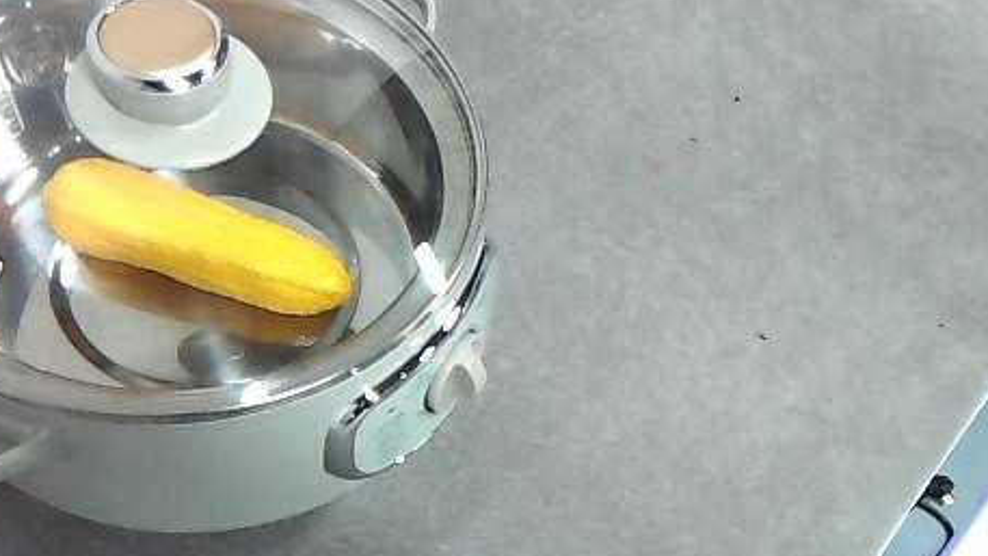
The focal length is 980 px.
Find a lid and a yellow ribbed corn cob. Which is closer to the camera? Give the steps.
Lid: at (357, 150), depth: about 48.9 cm
Yellow ribbed corn cob: at (117, 213), depth: about 41.8 cm
Compare the depths: 41.8 < 48.9
Closer to the camera: yellow ribbed corn cob
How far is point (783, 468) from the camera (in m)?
0.550
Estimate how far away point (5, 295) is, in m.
0.400
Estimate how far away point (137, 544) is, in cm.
45.2
